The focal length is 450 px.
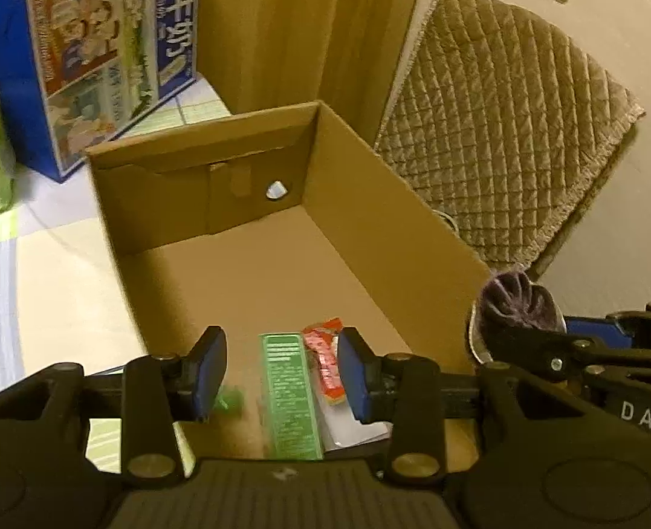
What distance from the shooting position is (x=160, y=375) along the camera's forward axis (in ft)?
0.30

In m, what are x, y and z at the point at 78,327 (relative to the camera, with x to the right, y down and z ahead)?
(-0.210, 0.058, 0.346)

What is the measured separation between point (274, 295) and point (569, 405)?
1.139 ft

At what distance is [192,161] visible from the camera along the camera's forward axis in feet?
1.17

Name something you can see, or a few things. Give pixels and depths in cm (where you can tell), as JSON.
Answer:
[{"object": "cardboard box", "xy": [356, 182], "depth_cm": 39.1}, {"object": "red sachet", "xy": [326, 358]}, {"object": "small green-wrapped candy", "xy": [229, 397]}, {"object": "flat green packet", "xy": [290, 400], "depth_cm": 28.8}, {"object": "quilted chair", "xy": [507, 158], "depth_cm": 69.2}, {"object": "blue milk carton box", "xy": [103, 43], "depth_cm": 40.2}]

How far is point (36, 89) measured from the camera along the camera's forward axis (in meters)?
0.35

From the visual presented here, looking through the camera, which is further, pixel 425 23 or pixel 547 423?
pixel 425 23

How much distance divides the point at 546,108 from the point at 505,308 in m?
0.55

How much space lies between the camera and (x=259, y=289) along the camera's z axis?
413 millimetres

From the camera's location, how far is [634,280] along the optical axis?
63.2 centimetres

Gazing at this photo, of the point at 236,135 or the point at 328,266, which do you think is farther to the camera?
the point at 328,266

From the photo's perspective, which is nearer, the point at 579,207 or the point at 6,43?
the point at 6,43

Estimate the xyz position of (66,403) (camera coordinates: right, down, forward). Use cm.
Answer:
(-4.8, 2.8, 7.3)

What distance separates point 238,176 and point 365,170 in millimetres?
117

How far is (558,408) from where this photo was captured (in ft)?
0.26

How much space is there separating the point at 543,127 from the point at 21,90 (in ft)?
2.30

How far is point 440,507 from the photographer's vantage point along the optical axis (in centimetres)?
5.5

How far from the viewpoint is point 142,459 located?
0.06 metres
